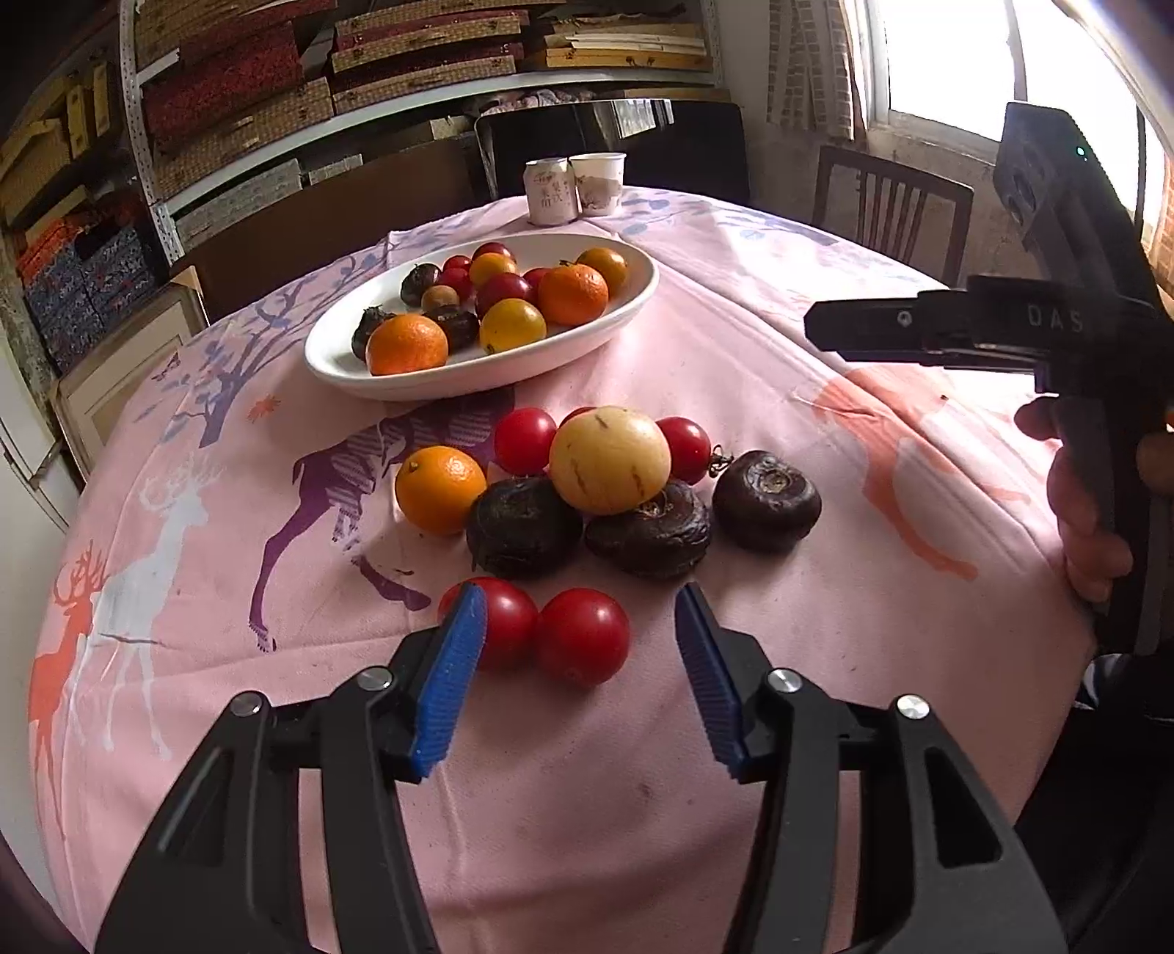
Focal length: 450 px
Question: How wide should I open the fingers to get around the pale yellow round fruit at 609,455?
[A] 26 millimetres
[B] 39 millimetres
[C] 58 millimetres
[D] 87 millimetres
Answer: B

Question: Please work out how wide the red tomato at 580,634 is.
[A] 6 millimetres
[B] 16 millimetres
[C] 27 millimetres
[D] 9 millimetres
Answer: C

Question: Do you think the white plate or the pale yellow round fruit at 609,455 is closer to the camera?
[A] the pale yellow round fruit
[B] the white plate
Answer: A

Question: Quick one: depth of the can?
[A] 472 millimetres
[B] 954 millimetres
[C] 1926 millimetres
Answer: A

